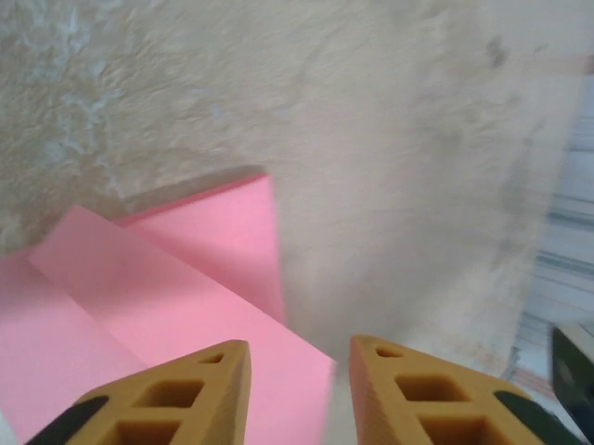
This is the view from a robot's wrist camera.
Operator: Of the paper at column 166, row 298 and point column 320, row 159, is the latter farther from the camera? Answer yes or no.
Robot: Yes.
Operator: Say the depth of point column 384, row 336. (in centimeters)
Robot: 24.8
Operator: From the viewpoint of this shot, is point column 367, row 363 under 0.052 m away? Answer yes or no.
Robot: No.
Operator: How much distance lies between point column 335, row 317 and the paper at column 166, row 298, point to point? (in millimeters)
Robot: 111
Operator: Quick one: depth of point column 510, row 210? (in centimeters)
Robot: 38.9
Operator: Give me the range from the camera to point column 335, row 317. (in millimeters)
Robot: 199
